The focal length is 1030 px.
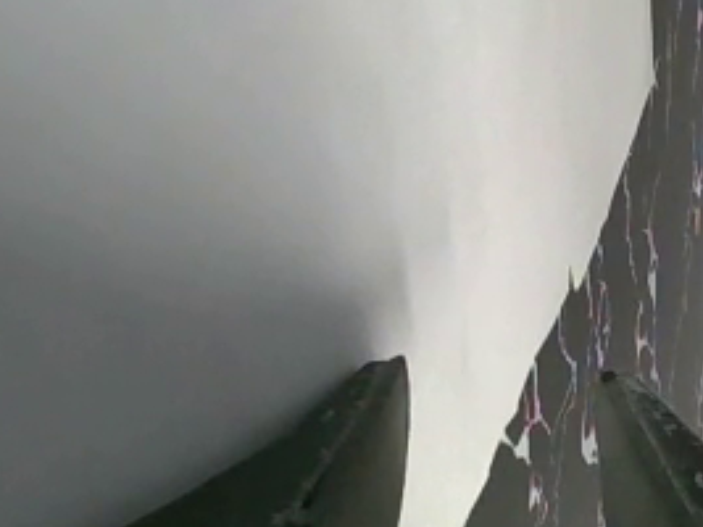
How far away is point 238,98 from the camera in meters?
0.109

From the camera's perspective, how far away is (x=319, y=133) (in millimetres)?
124

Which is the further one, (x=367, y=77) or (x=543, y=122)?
(x=543, y=122)

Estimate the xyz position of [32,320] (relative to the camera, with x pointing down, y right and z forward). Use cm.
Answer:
(0.5, -2.6, 9.0)

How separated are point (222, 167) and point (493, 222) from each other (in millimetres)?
82

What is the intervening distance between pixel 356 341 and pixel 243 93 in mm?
45

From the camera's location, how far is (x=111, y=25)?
0.300ft

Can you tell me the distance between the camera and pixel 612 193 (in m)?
0.251

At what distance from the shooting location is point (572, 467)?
0.261 meters

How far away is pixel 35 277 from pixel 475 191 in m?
0.095

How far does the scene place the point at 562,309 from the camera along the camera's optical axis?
229mm

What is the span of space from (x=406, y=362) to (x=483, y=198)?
0.033m

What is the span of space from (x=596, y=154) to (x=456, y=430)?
0.083 meters

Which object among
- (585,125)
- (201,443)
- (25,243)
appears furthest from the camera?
(585,125)

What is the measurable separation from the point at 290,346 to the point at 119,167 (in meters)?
0.040

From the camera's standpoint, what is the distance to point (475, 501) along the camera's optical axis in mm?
198

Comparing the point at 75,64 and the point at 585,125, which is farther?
the point at 585,125

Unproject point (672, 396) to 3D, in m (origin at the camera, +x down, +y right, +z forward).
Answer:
(0.051, 0.123, 0.383)

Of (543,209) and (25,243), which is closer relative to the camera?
(25,243)

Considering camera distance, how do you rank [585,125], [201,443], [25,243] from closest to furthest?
1. [25,243]
2. [201,443]
3. [585,125]

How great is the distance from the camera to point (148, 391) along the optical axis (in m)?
0.105

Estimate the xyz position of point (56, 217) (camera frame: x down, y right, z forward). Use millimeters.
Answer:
(-4, -24, 90)

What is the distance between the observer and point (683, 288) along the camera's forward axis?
0.363m
